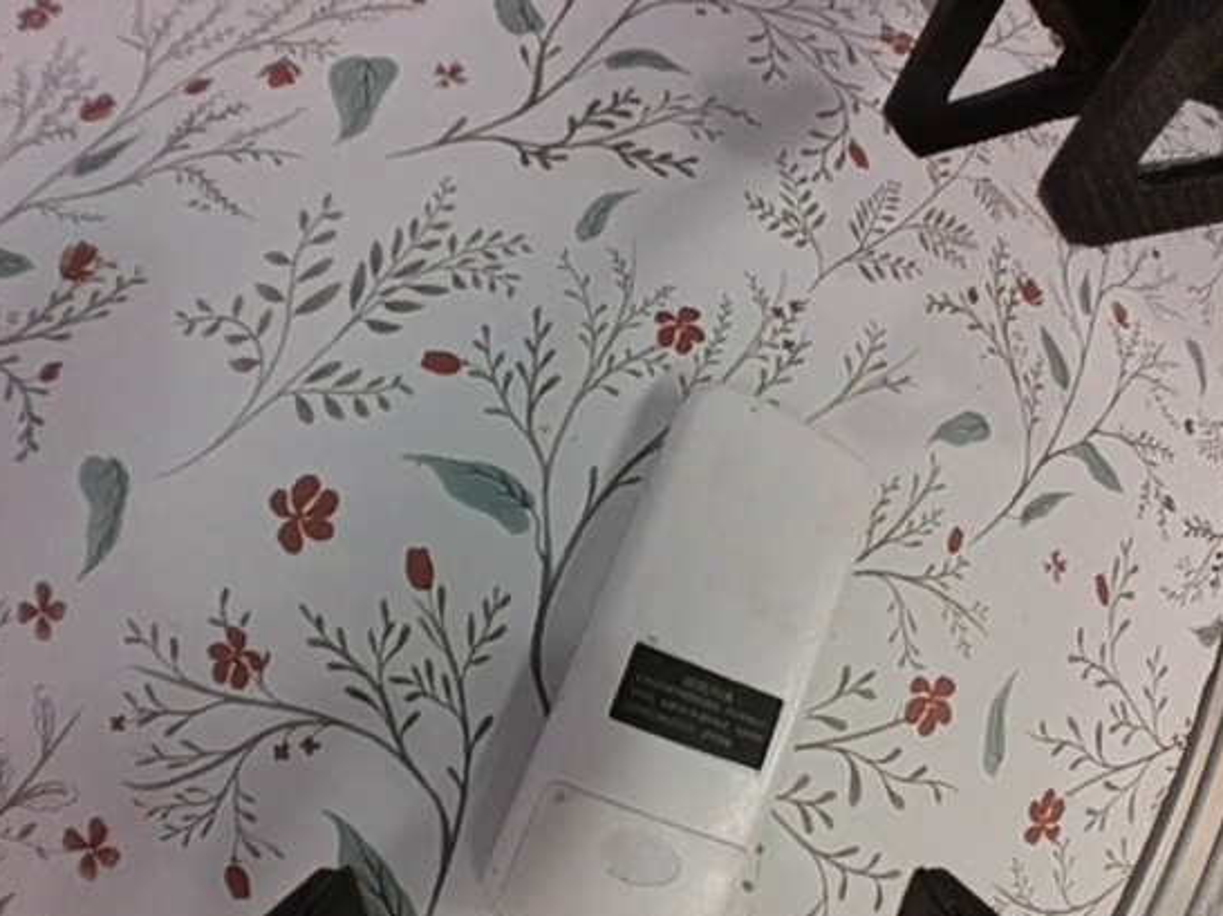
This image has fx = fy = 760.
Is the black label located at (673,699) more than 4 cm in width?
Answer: No
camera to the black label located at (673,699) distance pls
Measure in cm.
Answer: 15.8 cm
